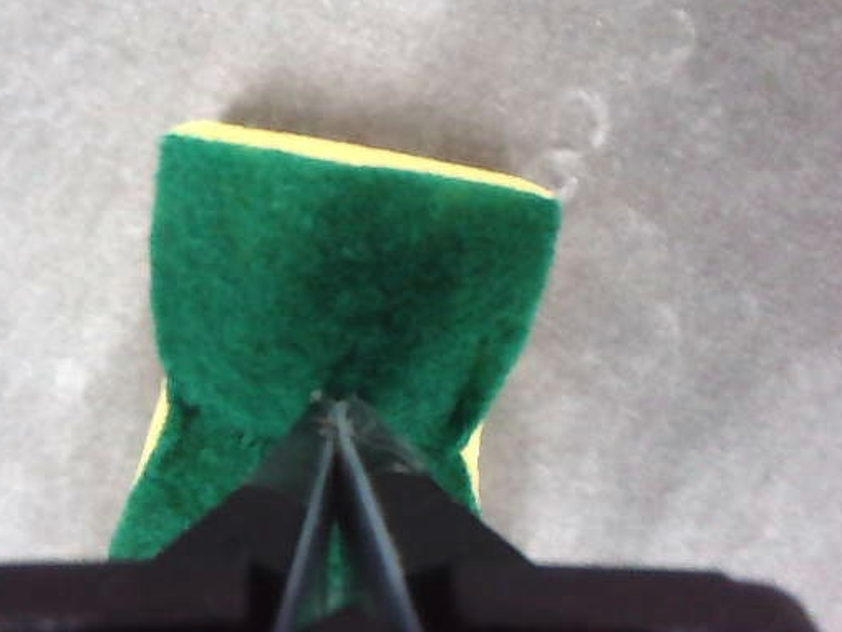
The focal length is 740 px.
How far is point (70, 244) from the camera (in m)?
0.156
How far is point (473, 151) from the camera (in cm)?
15.3
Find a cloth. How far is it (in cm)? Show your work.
Position in the image: (357, 269)
Edges: (156, 339), (503, 382)
Apparent span = √((503 - 156)² + (382 - 339)²) = 350 px
Physical span ≈ 6.7 cm
Distance = focal length · physical span / apparent span = 740 · 6.7 / 350 = 14.2 cm
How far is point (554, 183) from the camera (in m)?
0.153
